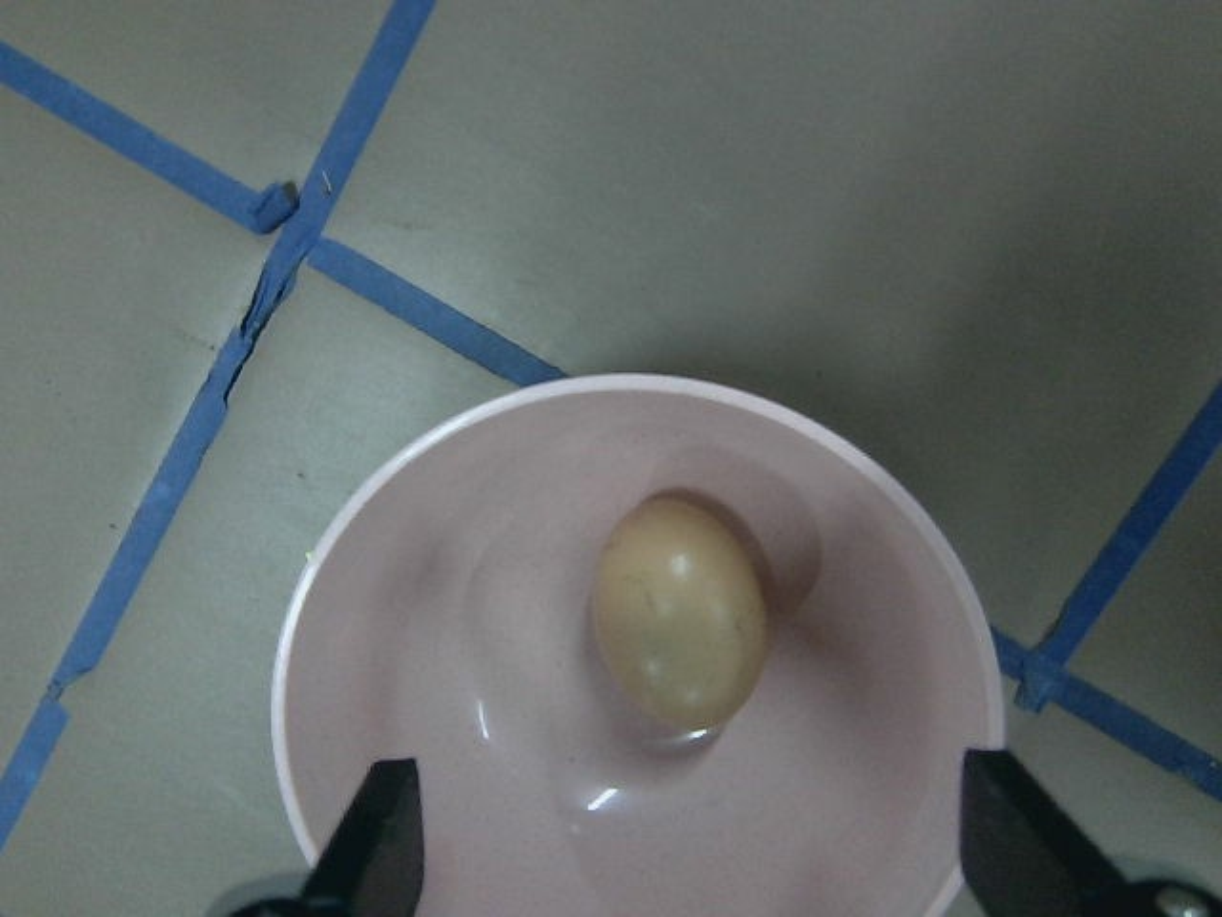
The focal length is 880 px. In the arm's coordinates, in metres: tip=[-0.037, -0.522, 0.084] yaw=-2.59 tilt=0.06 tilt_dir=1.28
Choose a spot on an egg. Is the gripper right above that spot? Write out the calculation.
Egg: pixel (680, 619)
Going straight down, the gripper lands at: (677, 675)
Gap right in the picture ≈ 0.000 m
Gap up in the picture ≈ 0.014 m
Picture right, in the arm's axes = (cos(yaw), sin(yaw)) = (cos(-2.59), sin(-2.59)) = (-0.852, -0.524)
Picture up, in the arm's axes = (-sin(yaw), cos(yaw)) = (0.524, -0.852)
Move = gap right · picture right + gap up · picture up = 0.000 · (-0.852, -0.524) + 0.014 · (0.524, -0.852) = (0.007, -0.012) m
Goal = tip + move = (-0.037, -0.522) + (0.007, -0.012) = (-0.030, -0.534) m
Length of the move = √(0.007² + (-0.012)²) = 0.014 m
Lined up (within 0.02 m)? 0.014 < 0.02, so yes
